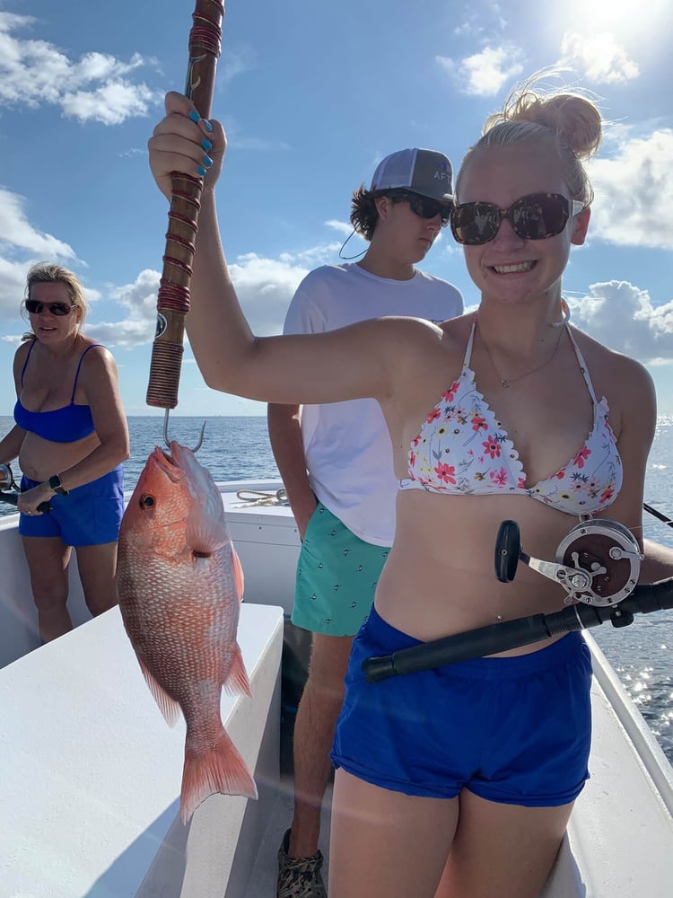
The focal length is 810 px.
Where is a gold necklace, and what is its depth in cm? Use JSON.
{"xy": [527, 374], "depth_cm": 102.4}
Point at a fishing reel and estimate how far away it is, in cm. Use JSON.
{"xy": [580, 561], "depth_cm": 87.4}
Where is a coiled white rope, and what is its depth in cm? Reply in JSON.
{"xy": [262, 497], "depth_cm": 288.1}
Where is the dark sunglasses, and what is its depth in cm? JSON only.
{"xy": [518, 215], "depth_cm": 96.4}
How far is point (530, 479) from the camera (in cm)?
95.2
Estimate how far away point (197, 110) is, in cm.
76.2
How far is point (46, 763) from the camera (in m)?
1.039
